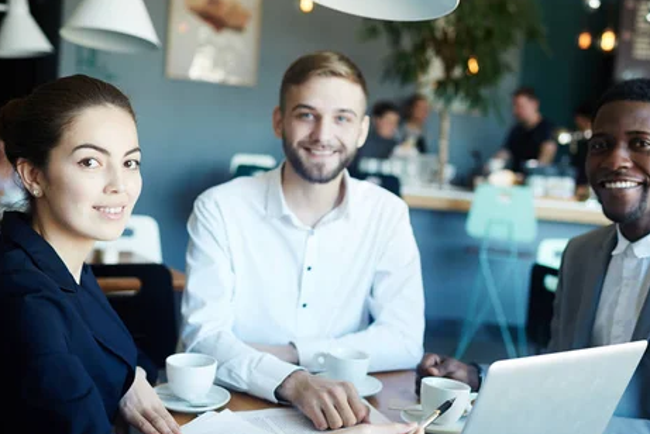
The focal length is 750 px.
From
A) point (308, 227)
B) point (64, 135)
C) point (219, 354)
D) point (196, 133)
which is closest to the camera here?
point (64, 135)

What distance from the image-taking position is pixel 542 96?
26.0ft

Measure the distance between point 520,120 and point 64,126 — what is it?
574 cm

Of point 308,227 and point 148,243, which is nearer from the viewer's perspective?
point 308,227

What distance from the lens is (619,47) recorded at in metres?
7.29

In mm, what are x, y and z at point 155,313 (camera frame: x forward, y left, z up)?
(2364, 528, -302)

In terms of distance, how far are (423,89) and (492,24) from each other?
1845 mm

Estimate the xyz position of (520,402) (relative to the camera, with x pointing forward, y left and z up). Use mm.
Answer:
(1019, -270, -256)

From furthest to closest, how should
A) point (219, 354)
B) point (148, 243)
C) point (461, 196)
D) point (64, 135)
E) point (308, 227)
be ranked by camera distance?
point (461, 196) → point (148, 243) → point (308, 227) → point (219, 354) → point (64, 135)

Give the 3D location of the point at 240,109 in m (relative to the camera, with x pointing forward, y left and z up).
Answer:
(6.27, 0.70, 0.89)

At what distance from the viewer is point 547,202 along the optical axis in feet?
16.4

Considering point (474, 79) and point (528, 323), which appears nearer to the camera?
point (528, 323)

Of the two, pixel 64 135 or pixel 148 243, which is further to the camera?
pixel 148 243

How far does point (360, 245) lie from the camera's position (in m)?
2.13

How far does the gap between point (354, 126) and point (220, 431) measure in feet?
3.54

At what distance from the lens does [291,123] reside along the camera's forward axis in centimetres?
211

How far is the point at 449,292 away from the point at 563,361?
446cm

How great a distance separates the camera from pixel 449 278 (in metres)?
5.40

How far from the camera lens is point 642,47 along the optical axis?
728cm

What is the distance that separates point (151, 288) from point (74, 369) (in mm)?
1365

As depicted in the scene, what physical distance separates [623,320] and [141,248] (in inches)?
90.3

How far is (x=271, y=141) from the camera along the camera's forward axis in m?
6.39

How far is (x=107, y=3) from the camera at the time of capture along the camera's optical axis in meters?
2.43
